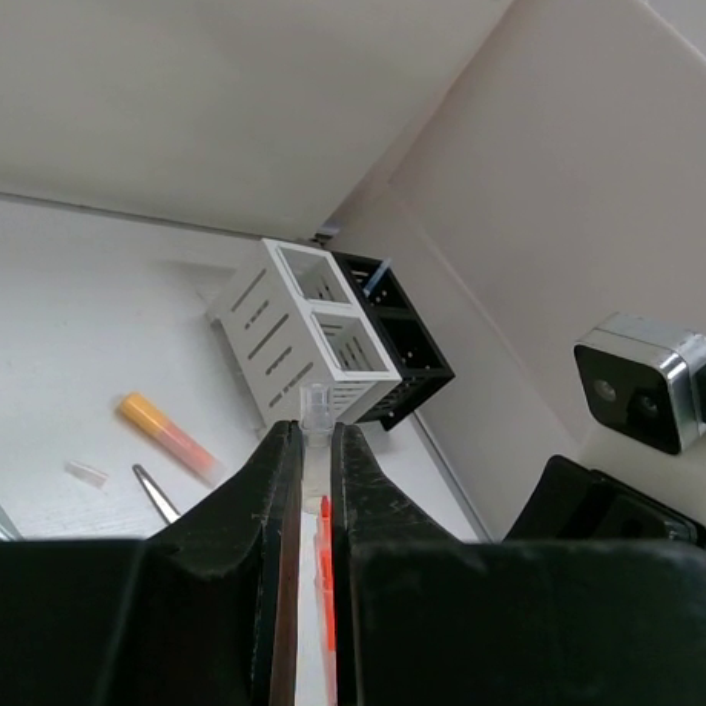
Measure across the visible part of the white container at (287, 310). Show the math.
Actual size ≈ 15.1 cm
Opposite edges: (242, 368), (358, 303)
Size in pixels = √((358 − 242)² + (368 − 303)²) = 133 px
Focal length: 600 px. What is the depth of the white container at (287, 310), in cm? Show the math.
Depth = focal length × actual size / size in pixels = 600 × 15.1 / 133 = 68.1 cm
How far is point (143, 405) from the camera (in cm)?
55.9
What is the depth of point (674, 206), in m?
0.690
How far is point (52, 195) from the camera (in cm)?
68.5
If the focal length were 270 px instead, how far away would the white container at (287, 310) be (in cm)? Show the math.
Depth = focal length × actual size / size in pixels = 270 × 15.1 / 133 = 30.7 cm
